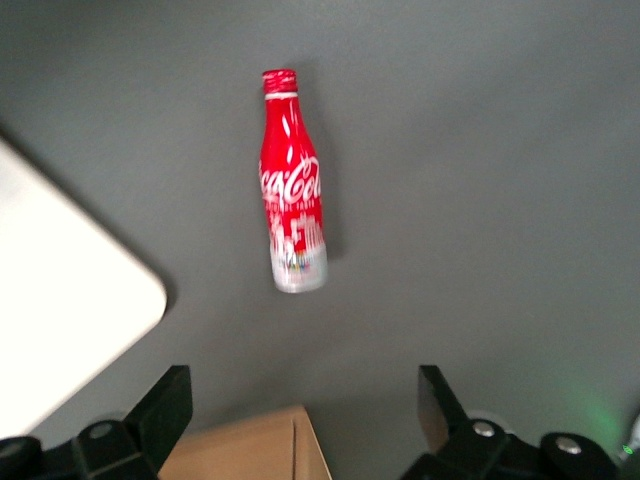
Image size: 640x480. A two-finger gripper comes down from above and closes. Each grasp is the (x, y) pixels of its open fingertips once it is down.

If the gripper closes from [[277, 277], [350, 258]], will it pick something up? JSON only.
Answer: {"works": false, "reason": "off_balance"}

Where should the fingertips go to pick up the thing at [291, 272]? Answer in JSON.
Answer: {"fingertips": [[250, 190], [331, 181]]}

